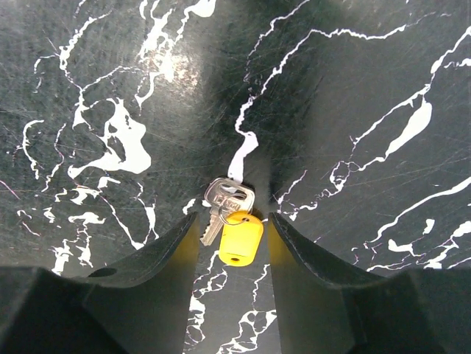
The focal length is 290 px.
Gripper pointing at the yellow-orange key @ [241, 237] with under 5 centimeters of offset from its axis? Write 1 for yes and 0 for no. 1
